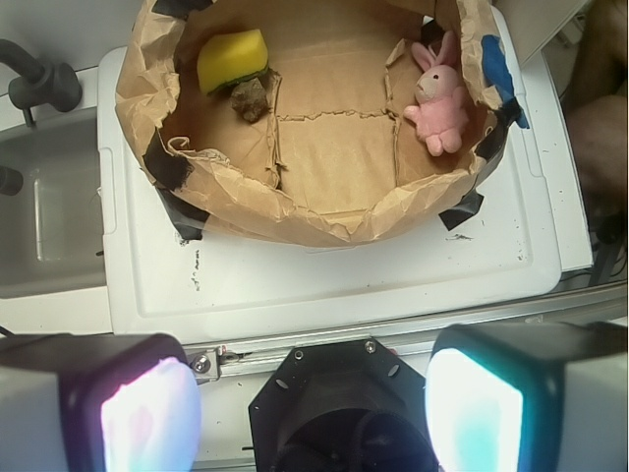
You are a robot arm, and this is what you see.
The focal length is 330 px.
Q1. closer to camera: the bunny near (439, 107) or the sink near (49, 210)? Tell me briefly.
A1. The bunny, it seems.

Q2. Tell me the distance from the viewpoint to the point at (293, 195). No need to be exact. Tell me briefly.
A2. 29 cm or so.

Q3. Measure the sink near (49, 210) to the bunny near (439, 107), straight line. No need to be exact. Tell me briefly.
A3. 39 cm or so.

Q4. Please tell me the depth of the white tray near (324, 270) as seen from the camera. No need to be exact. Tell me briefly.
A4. It's 28 cm away.

